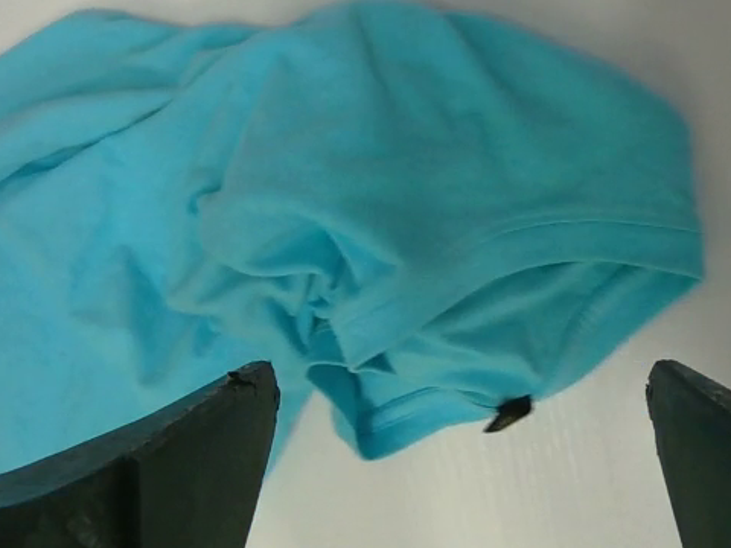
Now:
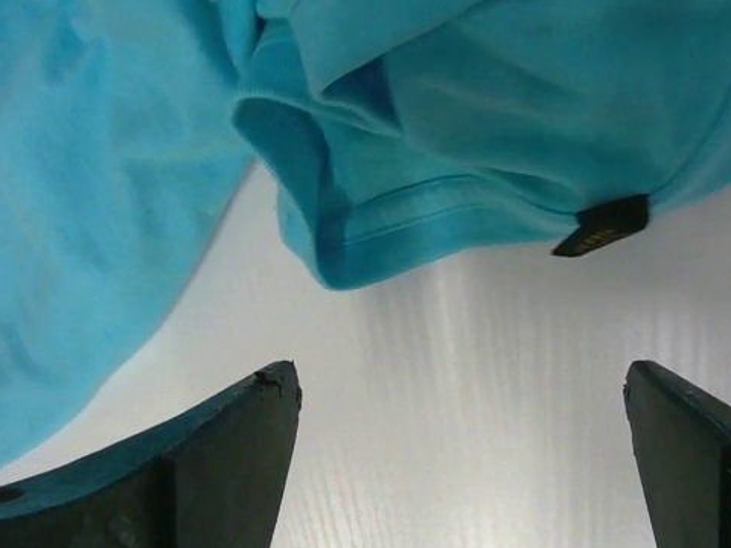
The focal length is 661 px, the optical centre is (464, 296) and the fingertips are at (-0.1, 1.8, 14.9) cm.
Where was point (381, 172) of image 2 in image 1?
[389, 390]
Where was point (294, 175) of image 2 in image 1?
[339, 396]
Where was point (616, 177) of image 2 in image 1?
[510, 389]
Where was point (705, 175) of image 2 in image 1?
[560, 381]
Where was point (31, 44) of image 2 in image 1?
[183, 336]
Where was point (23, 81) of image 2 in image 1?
[179, 356]
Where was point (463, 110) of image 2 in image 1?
[427, 364]
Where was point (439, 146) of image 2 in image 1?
[418, 379]
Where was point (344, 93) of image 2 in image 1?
[366, 366]
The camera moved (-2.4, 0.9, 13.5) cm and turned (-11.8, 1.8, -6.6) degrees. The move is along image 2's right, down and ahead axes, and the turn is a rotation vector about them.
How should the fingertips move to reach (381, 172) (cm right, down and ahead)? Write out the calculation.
Same point in image 1: (389, 390)
Lens distortion: small
Corrected for the turn = (389, 390) rotated by (11.8, -1.8, 6.6) degrees = (366, 243)
Disparity in y = 243 − 172 = 71 px
Pixels from centre = 243 − 296 = -53 px
Depth = (focal length × move down − pixels from centre × move ahead) / disparity = (661 × 0.9 − (-53) × 13.5) / 71 = (594.9 − (-715.5)) / 71 = 1310.4 / 71 = 18.5 cm
Right of the camera = (x − centre x) × depth / focal length = (381 − 464) × 18.5 / 661 = -2.3 cm
Down from the camera = (y − centre y) × depth / focal length = (172 − 296) × 18.5 / 661 = -3.5 cm
Offset = (right, down, depth) − fingertips = (-2.3, -3.5, 18.5) − (-0.1, 1.8, 14.9) = (-2.2, -5.3, 3.6) cm
Would the fingertips close on that exact spot? no
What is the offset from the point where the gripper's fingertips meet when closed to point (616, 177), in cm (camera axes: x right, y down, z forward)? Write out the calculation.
Same point in image 1: (510, 389)
Lens distortion: small
Corrected for the turn = (510, 389) rotated by (11.8, -1.8, 6.6) degrees = (486, 256)
Disparity in x = 486 − 616 = -130 px
Pixels from centre = 486 − 464 = 22 px
Depth = (focal length × move right − pixels from centre × move ahead) / disparity = (661 × (-2.4) − 22 × 13.5) / (-130) = (-1586.4 − 297) / (-130) = -1883.4 / (-130) = 14.5 cm
Right of the camera = (x − centre x) × depth / focal length = (616 − 464) × 14.5 / 661 = 3.3 cm
Down from the camera = (y − centre y) × depth / focal length = (177 − 296) × 14.5 / 661 = -2.6 cm
Offset = (right, down, depth) − fingertips = (3.3, -2.6, 14.5) − (-0.1, 1.8, 14.9) = (3.4, -4.4, -0.4) cm
Would the fingertips close on that exact spot? no
